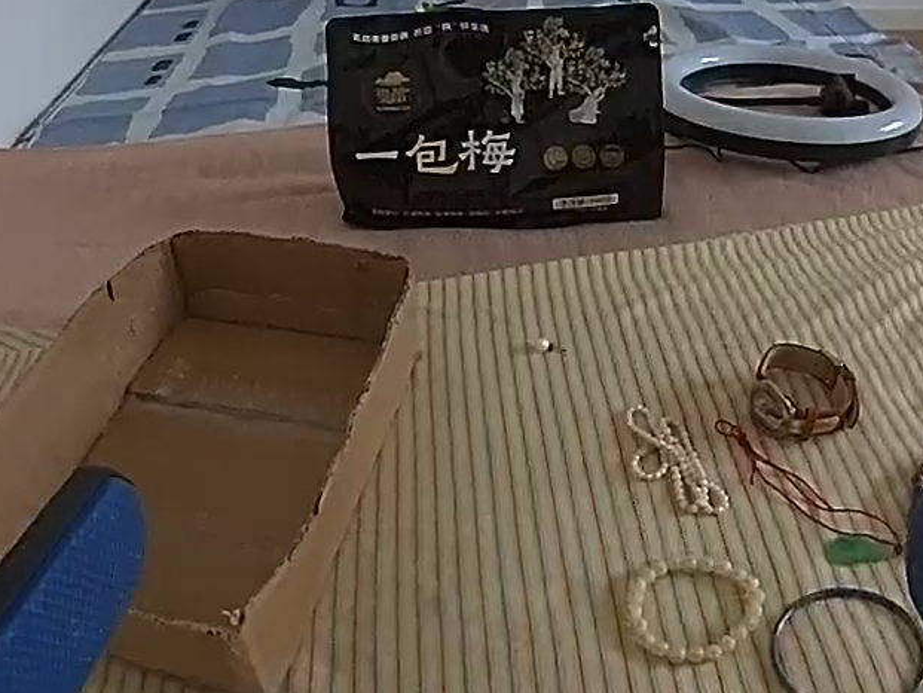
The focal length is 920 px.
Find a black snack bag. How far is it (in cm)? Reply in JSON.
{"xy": [468, 116], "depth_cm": 64.4}
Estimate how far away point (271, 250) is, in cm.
53.2
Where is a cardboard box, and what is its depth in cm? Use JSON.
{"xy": [229, 372], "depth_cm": 51.1}
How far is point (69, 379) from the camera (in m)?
0.448
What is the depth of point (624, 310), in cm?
56.3
